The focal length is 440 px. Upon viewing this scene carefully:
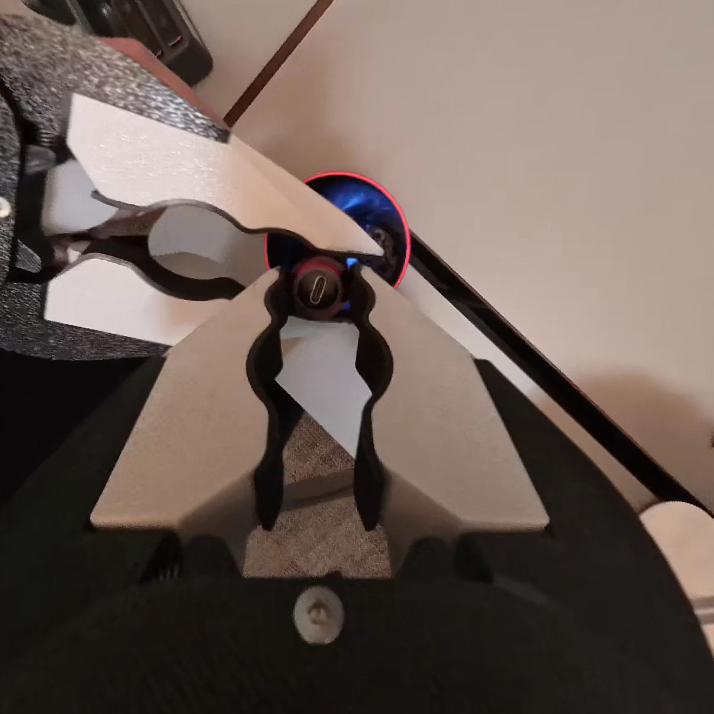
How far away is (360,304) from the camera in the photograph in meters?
0.120

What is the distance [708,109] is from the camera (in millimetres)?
324

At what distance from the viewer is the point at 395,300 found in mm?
114

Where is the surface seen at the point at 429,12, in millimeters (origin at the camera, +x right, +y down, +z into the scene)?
(56, -272, 322)

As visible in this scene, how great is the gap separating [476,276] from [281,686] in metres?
0.347

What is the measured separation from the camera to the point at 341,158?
1.152ft

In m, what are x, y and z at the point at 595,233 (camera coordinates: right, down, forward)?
(0.183, -0.099, 0.349)

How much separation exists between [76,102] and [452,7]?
1.105ft

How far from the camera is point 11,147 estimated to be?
0.323ft

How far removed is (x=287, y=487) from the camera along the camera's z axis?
1.235 metres

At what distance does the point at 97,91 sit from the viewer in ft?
0.327

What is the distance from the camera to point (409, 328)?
10.4cm

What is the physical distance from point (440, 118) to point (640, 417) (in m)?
0.287

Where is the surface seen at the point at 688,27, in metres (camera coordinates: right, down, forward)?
(0.237, -0.239, 0.313)

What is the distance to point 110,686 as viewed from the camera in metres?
0.046

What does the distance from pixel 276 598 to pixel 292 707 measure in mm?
10

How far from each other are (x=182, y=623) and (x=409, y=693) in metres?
0.025
